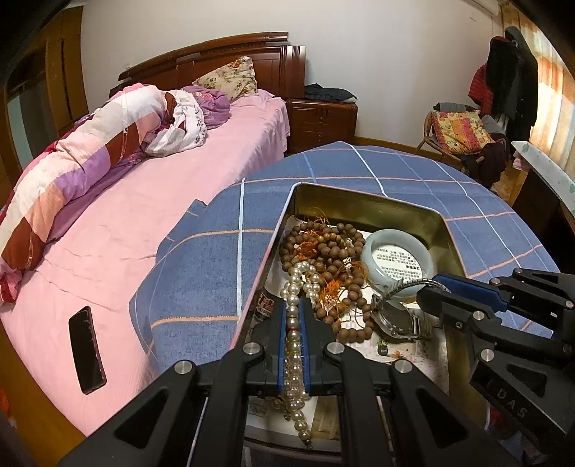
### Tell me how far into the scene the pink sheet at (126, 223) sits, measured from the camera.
Approximately 439 millimeters.

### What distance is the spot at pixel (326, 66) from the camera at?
Approximately 1395 millimeters.

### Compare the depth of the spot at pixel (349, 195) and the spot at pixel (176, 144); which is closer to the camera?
The spot at pixel (349, 195).

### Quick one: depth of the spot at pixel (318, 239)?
Approximately 176 millimeters.

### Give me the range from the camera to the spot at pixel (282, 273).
Approximately 167 millimeters.

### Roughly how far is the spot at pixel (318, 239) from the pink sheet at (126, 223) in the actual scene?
Approximately 507 millimeters.

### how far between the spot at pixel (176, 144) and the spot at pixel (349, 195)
Approximately 792 millimeters.

